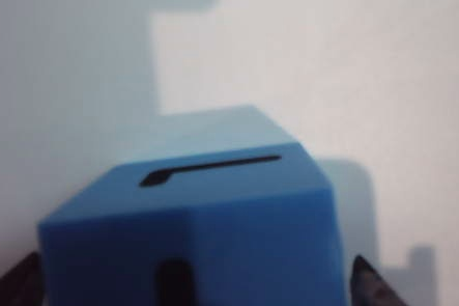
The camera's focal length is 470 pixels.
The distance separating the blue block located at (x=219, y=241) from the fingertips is 0.8 inches.
